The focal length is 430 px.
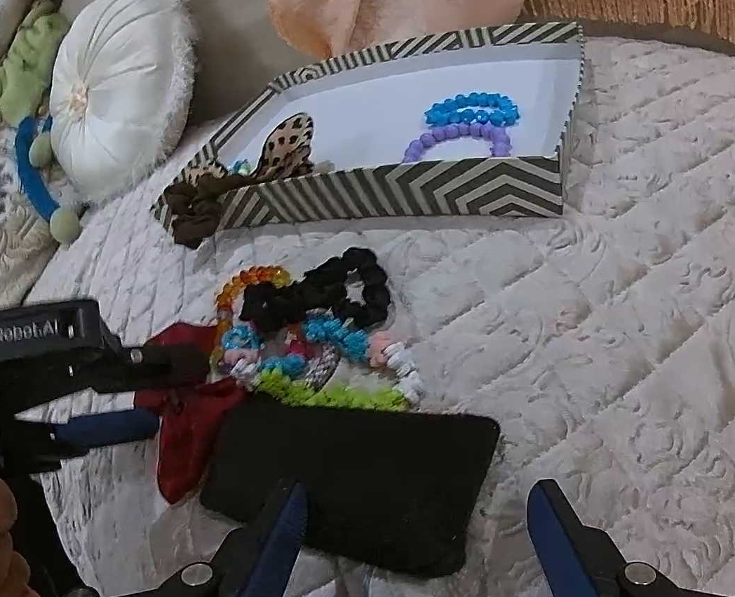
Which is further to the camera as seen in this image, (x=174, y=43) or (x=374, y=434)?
(x=174, y=43)

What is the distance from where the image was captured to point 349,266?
216 mm

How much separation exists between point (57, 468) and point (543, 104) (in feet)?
1.247

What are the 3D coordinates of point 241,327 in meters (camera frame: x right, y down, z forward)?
(-0.063, 0.013, 0.212)

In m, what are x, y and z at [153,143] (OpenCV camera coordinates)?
(-0.309, -0.235, 0.546)

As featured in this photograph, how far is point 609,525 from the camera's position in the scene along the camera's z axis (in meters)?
0.102

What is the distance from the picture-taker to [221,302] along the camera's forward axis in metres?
0.254

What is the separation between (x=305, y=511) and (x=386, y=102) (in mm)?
339

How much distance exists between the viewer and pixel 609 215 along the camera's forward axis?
184mm

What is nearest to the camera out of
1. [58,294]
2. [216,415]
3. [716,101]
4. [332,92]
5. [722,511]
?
[722,511]

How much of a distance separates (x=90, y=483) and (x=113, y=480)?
0.111 feet

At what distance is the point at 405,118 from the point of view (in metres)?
0.320

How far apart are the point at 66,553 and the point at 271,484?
0.208 m

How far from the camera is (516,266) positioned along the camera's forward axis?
18.6 cm

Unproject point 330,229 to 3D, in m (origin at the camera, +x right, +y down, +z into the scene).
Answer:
(-0.023, -0.043, 0.264)

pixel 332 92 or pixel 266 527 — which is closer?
pixel 266 527

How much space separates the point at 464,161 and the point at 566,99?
145mm

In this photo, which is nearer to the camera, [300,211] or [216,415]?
[216,415]

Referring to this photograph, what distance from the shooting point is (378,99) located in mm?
369

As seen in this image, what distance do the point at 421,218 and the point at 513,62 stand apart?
0.218m

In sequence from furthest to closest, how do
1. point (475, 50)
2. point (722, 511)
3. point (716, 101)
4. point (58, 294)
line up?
point (58, 294)
point (475, 50)
point (716, 101)
point (722, 511)

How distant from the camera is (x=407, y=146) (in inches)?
11.39

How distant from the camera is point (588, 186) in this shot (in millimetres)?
201
